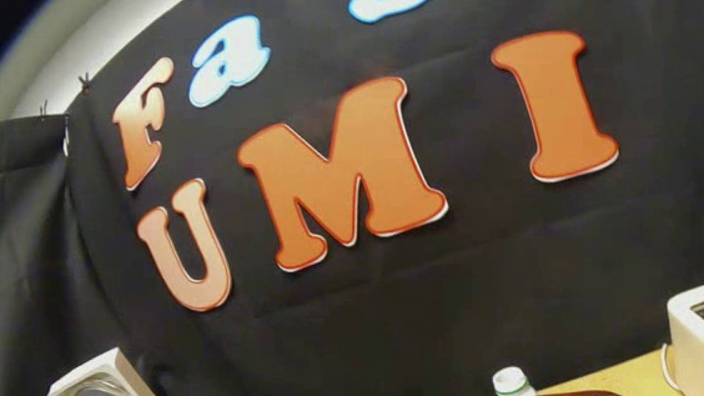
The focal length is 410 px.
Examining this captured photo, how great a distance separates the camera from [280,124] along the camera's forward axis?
0.812 meters

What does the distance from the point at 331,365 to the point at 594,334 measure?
1.862 ft

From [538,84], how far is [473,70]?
117 mm

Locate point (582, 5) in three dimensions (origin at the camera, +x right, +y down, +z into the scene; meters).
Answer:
(0.362, -0.438, 0.587)

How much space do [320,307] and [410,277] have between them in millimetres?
218

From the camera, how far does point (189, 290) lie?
0.981 meters

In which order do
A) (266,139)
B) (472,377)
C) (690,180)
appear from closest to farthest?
(690,180) < (472,377) < (266,139)

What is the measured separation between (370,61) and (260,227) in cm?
43.1

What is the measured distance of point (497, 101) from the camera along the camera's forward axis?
0.647m

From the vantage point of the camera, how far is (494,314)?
66.4 centimetres

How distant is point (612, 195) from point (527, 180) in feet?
0.496

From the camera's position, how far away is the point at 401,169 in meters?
0.716

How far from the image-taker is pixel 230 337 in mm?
950

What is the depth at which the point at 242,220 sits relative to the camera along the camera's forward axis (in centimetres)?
87.6

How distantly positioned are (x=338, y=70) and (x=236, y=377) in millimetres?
882

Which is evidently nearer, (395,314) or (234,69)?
(395,314)

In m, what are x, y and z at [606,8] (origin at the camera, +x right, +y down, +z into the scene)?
(0.404, -0.438, 0.569)

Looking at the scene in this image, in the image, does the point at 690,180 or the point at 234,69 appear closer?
the point at 690,180

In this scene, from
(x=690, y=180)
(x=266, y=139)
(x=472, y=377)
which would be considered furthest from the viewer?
(x=266, y=139)

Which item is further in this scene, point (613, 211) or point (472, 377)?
point (472, 377)

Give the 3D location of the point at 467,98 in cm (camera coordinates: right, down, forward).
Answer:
(18.6, -20.2, 66.8)

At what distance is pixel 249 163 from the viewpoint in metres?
0.848

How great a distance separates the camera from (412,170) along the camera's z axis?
707 millimetres
